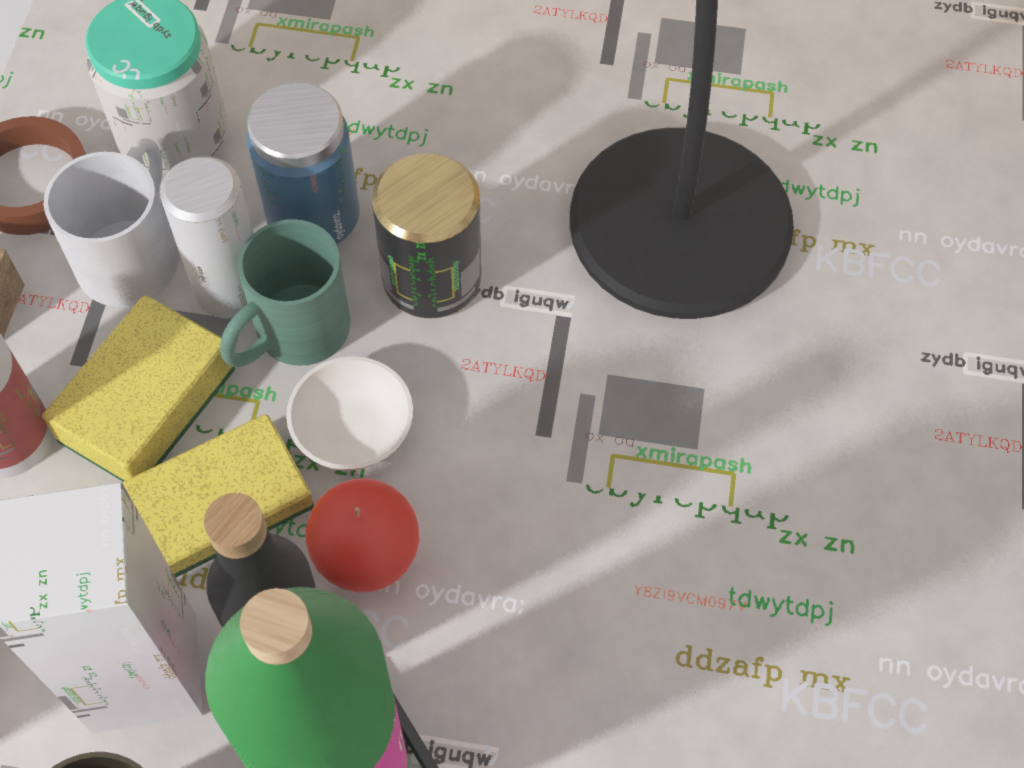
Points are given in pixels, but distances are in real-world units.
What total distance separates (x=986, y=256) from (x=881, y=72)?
7.35 inches

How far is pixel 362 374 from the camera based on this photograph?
1037mm

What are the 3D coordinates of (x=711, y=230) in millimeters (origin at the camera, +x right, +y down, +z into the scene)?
(150, -115, 1094)

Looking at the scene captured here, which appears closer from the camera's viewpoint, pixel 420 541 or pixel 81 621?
pixel 81 621

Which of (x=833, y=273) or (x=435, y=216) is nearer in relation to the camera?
(x=435, y=216)

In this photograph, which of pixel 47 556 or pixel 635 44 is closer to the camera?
pixel 47 556

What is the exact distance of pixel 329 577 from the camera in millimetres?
941

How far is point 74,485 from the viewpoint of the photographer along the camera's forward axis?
39.84 inches

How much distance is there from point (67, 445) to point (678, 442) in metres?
0.428

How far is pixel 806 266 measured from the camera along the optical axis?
110.1cm

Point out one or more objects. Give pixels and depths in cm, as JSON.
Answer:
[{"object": "jar", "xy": [156, 79], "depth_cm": 103.8}, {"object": "box", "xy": [97, 608], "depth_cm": 74.6}]

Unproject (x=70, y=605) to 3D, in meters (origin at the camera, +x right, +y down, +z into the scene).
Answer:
(-0.226, 0.113, 0.746)

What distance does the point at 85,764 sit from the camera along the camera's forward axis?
2.695ft

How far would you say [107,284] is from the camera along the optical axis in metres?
1.051

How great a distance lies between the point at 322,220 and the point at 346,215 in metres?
0.023

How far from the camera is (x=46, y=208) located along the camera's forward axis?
1.015 metres

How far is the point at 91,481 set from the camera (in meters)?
1.013

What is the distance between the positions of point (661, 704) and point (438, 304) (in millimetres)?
324
